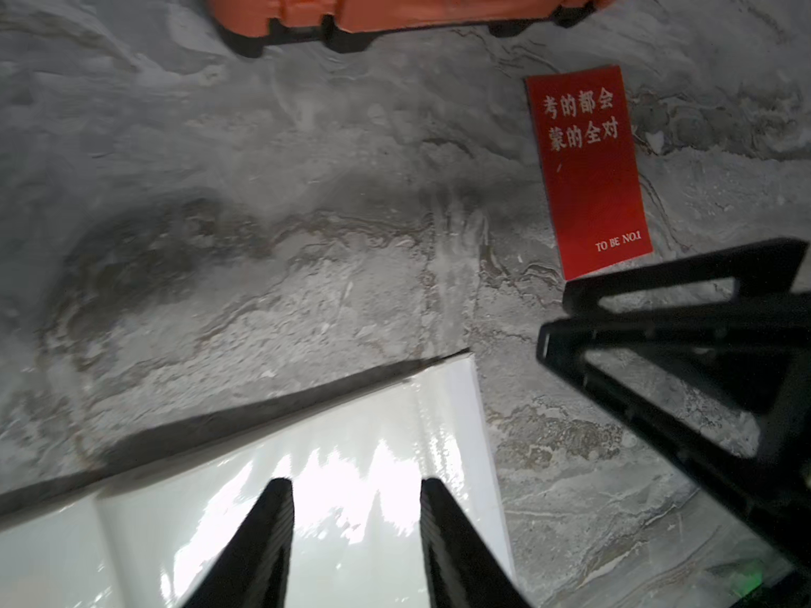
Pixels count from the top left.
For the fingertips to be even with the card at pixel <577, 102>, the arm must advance 25 centimeters.
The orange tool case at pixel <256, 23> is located 19 centimeters from the end effector's fingertips.
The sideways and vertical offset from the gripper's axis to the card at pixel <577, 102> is 17 centimeters to the right and 9 centimeters up.
